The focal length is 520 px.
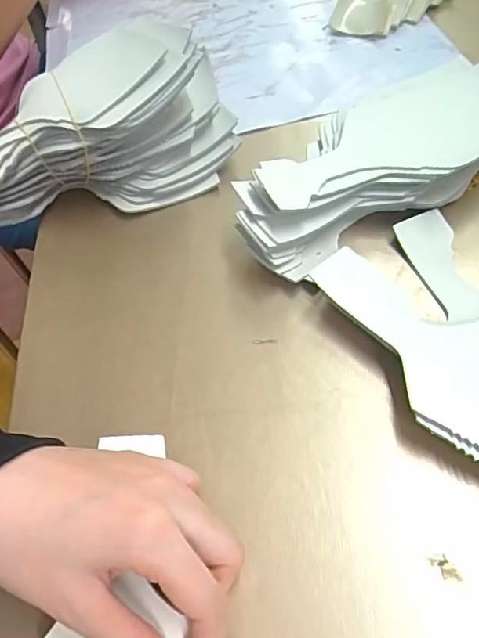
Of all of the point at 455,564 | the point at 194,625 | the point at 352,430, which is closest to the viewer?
the point at 194,625

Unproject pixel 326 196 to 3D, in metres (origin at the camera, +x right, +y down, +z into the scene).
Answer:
(0.056, -0.078, 0.330)

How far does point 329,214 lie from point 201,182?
4.48 inches

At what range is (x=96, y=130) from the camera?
360 millimetres

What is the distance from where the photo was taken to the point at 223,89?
1.492ft

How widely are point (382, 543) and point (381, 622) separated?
32 millimetres

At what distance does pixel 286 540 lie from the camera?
0.26 meters

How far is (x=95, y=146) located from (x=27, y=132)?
0.169ft

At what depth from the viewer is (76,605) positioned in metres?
0.21

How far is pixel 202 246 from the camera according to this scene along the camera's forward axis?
0.37m

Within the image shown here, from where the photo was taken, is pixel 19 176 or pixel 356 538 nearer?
pixel 356 538

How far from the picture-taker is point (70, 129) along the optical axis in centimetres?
36.2

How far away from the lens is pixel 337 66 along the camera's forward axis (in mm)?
435

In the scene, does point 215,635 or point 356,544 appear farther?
point 356,544

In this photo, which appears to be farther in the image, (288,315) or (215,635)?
(288,315)

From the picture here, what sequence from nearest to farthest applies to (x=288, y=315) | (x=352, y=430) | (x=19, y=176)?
(x=352, y=430) → (x=288, y=315) → (x=19, y=176)

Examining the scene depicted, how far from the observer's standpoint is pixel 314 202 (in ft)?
1.08

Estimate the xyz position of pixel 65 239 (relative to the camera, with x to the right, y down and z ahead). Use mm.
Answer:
(-130, -59, 394)

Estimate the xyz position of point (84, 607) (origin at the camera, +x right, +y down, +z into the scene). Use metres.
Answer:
(-0.061, 0.114, 0.213)

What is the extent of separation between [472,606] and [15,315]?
1282 millimetres

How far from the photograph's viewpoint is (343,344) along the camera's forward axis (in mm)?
313

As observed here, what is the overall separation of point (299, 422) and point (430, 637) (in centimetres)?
11.3

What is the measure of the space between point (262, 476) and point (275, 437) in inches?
0.87
